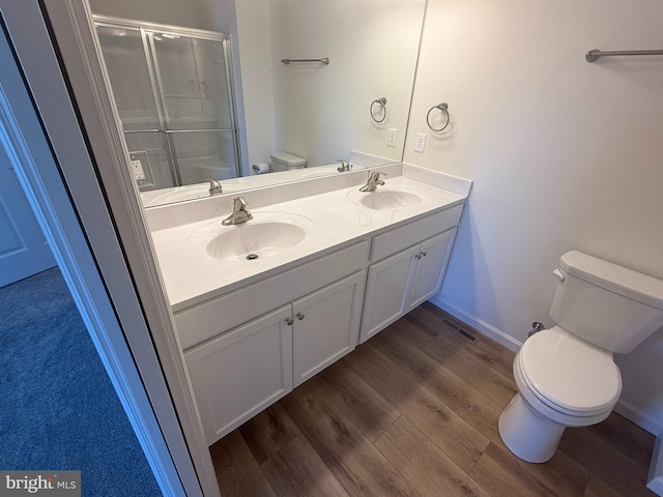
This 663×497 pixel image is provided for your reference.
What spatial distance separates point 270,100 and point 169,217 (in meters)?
0.71

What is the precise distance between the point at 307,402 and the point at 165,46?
1.61m

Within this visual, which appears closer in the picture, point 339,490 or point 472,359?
point 339,490

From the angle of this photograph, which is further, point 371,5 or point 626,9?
point 371,5

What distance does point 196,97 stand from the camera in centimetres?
116

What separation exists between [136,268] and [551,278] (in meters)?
1.83

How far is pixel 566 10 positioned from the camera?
1223mm

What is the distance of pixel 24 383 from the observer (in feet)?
4.85

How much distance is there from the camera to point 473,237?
5.98 ft

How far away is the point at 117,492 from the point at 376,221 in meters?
1.49

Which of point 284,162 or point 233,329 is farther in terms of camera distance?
point 284,162

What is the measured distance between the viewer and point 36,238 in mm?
2160

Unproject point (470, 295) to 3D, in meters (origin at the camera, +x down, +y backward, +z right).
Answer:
(0.31, -1.95, 0.92)

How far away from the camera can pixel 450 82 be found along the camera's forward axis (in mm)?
1651

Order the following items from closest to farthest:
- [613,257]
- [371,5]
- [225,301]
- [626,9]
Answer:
[225,301] < [626,9] < [613,257] < [371,5]

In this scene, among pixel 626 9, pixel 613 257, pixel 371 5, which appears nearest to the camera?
pixel 626 9

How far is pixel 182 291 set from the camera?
84cm

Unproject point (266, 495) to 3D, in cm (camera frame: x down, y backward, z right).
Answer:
(94, -112, -25)

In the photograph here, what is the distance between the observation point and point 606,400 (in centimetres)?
107

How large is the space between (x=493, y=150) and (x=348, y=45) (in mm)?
983

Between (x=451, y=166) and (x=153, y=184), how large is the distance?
1.58 m

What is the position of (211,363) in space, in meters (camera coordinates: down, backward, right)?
(0.39, -0.98, -0.40)

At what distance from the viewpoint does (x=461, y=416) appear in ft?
4.70
